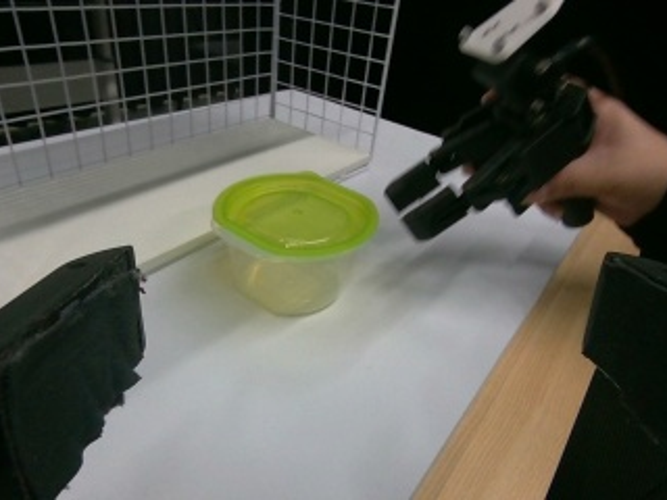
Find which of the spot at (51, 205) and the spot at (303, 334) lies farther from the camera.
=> I'd go with the spot at (51, 205).
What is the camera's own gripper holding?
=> It isn't holding anything; its jaws are open and empty.
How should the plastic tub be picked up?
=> Grip it gently around its sides so the thin plastic isn't crushed.
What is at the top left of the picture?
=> It is a wire grid panel standing upright.
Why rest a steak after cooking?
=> Resting helps the meat keep its juices when it is cut.
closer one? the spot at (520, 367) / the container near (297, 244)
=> Pretty sure it's the container near (297, 244).
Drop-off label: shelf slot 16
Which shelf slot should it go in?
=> It should go in shelf slot 16.
